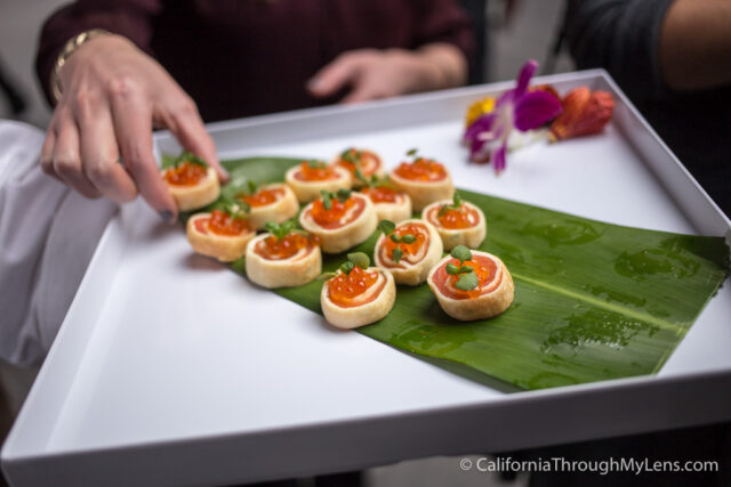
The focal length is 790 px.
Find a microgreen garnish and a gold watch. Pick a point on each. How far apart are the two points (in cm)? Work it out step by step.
Microgreen garnish: at (463, 269), depth ~ 40.4 cm
Gold watch: at (67, 54), depth ~ 51.9 cm
Offset in the image plane ~ 28.2 cm
Depth offset = 51.9 - 40.4 = 11.5 cm
Total distance = sqrt(offset in the image plane**2 + depth offset**2) = sqrt(28.2**2 + 11.5**2) = 30.5 cm
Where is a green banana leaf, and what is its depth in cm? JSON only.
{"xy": [554, 301], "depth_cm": 40.6}
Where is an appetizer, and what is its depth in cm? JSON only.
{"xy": [471, 284], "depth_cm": 39.1}
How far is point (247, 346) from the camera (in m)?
0.409
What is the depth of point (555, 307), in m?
0.402
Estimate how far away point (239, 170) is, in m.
0.557
